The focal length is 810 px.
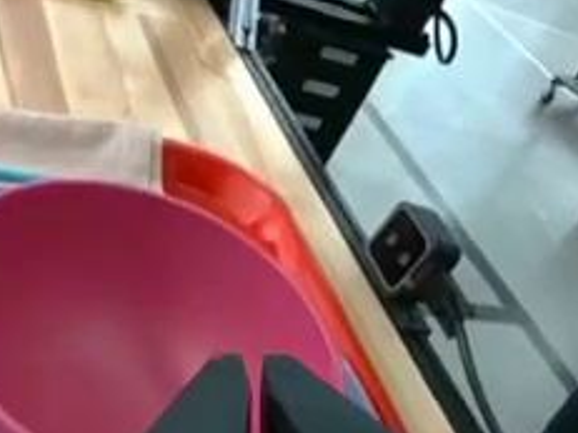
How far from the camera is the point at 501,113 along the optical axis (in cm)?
348.8

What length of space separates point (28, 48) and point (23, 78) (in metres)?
0.047

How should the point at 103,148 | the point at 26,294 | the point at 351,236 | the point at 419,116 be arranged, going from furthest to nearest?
the point at 419,116 → the point at 351,236 → the point at 103,148 → the point at 26,294

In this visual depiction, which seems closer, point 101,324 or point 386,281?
point 101,324

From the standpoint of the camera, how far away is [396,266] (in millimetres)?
515

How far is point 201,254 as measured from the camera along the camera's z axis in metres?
0.349

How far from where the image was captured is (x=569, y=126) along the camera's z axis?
3742 millimetres

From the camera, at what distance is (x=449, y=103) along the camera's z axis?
3.293 metres

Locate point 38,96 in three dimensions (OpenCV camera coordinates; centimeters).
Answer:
(-17.2, -8.2, 54.4)

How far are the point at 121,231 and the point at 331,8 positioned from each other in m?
0.610

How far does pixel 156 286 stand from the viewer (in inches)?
13.83

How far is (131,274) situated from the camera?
34.8 centimetres

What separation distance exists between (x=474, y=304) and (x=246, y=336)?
1.882 meters

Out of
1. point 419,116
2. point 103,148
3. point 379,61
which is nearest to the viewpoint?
point 103,148

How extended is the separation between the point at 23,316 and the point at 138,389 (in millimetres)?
60

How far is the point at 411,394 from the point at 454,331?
0.048 metres

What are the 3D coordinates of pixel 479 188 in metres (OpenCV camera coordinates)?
(0.613, -0.086, 2.764)

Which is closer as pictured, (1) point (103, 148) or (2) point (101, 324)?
(2) point (101, 324)

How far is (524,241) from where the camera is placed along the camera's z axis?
2.585 meters

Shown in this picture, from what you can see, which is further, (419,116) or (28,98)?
(419,116)

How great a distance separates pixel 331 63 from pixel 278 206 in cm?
43.6

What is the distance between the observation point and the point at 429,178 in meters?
2.646

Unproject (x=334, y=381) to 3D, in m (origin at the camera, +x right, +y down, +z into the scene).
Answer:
(0.016, 0.062, 0.305)
